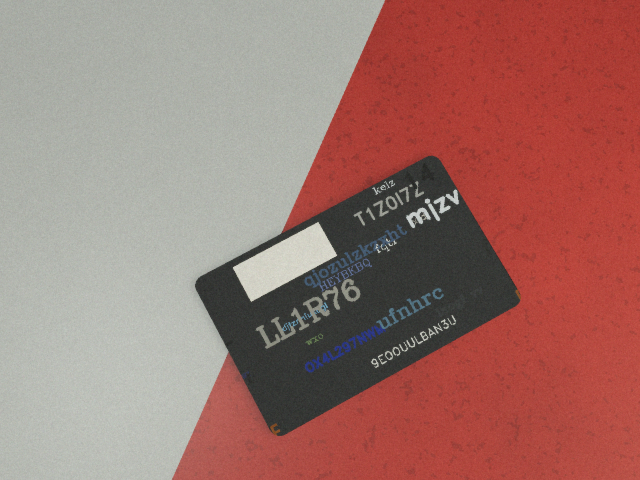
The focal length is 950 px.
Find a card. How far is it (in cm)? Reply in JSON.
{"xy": [356, 294], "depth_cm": 29.0}
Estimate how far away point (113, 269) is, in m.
0.291
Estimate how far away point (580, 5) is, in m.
0.313
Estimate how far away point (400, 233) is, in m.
0.294
